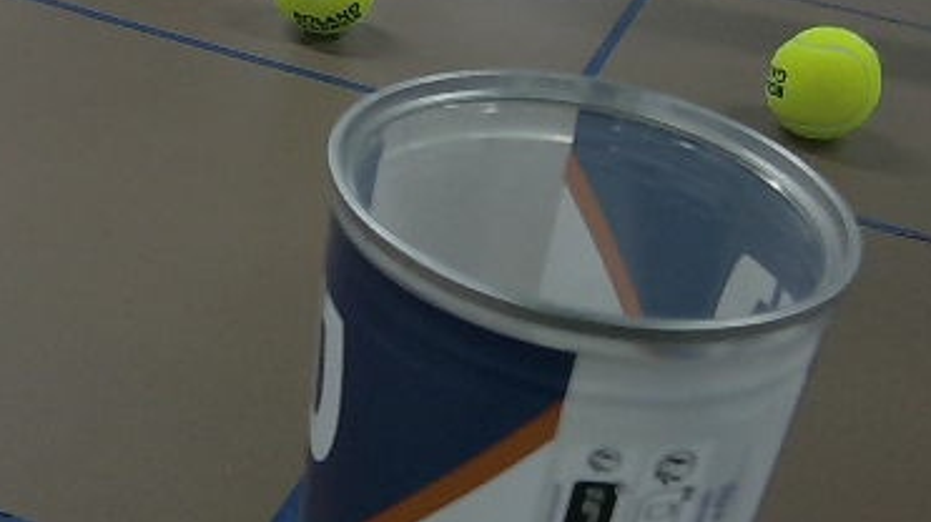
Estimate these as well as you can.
Q: More than 3 centimetres wide: is that true of the ball seen at (824, 86)?
1. Yes
2. No
A: 1
Q: What's the distance to the ball seen at (824, 86) from the camera position?
1. 70 centimetres
2. 49 centimetres
A: 1
